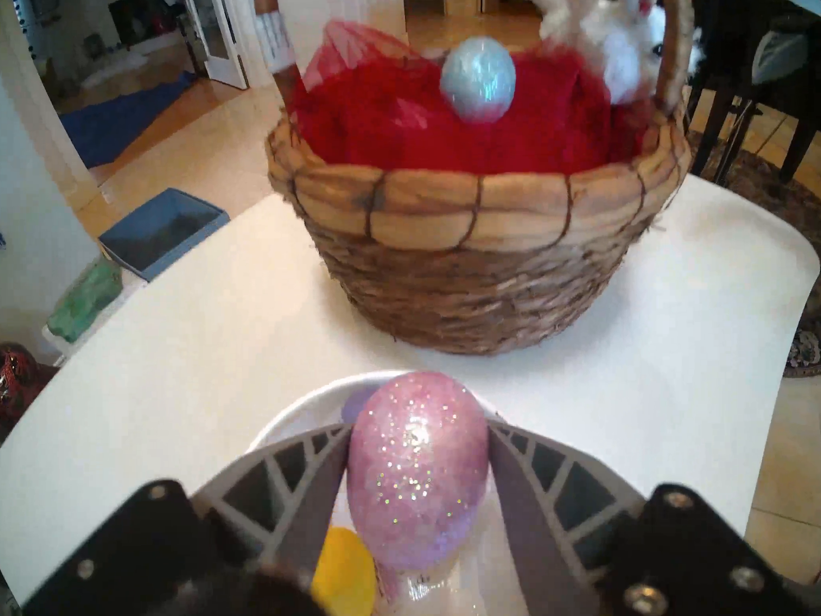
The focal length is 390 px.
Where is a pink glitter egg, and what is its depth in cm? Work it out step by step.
Position in the image: (419, 440)
Edge pixels: (417, 372), (417, 569)
Span in pixels = 569 - 372 = 197 px
Actual span ≈ 6.1 cm
Depth = focal length * actual span / span in pixels = 390 * 6.1 / 197 = 12.1 cm
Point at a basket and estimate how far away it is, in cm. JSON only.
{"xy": [458, 262], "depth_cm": 16.8}
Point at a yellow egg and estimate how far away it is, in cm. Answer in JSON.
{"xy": [344, 574], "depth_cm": 13.2}
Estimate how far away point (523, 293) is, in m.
0.192
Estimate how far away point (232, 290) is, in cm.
30.2
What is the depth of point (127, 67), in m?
3.520
